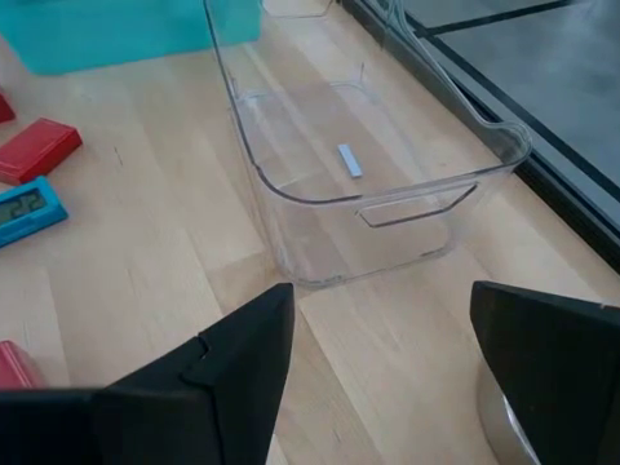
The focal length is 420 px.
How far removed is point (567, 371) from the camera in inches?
2.53

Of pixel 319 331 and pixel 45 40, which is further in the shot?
pixel 45 40

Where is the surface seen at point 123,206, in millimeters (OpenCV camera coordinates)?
(-143, -21, 338)

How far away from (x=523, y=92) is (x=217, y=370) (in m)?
2.216

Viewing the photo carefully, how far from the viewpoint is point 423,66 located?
1.479 feet

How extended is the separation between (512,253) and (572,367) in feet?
0.945

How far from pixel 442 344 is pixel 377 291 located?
57 millimetres

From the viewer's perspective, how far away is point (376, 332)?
0.283m

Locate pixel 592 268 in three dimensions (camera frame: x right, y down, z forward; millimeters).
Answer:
(229, 29, 319)

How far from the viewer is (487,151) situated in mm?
394

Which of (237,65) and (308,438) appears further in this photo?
(237,65)

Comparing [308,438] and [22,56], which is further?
[22,56]

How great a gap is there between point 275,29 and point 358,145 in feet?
0.705

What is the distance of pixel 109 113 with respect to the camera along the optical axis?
0.401 m

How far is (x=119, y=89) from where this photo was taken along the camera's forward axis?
16.60 inches

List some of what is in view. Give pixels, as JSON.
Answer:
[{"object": "clear tray", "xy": [363, 169]}]

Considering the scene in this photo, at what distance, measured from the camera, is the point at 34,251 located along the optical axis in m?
0.311

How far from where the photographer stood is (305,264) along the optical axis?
31.2 cm
